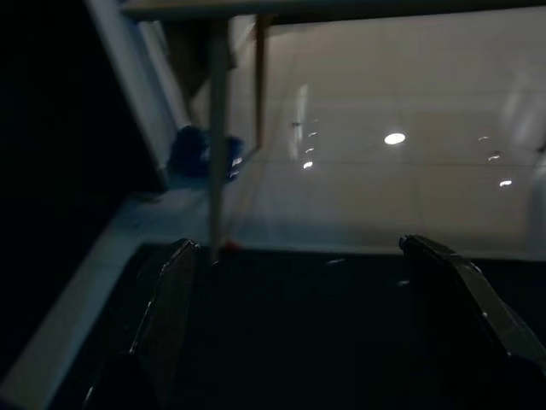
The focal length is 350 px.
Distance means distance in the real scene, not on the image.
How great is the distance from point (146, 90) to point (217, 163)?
51.5 centimetres

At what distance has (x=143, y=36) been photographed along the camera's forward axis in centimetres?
116.0

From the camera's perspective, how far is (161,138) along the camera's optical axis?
1297 millimetres

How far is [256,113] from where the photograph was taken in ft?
4.478

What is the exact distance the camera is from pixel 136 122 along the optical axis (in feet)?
3.781

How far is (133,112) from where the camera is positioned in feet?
3.701

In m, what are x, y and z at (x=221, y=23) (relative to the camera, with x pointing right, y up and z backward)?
(-0.104, 0.341, -0.664)

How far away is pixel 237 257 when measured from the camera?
3.585 feet

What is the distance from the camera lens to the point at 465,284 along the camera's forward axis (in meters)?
0.080

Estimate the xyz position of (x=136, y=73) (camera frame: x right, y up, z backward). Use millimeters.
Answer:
(-453, 419, -1135)

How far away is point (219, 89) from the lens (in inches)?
30.19

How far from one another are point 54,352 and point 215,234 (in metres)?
0.520

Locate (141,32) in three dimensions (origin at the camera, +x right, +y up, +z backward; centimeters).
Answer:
(-44.4, 56.2, -114.8)

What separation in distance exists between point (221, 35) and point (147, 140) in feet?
2.055

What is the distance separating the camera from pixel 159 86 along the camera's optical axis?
126.7 centimetres
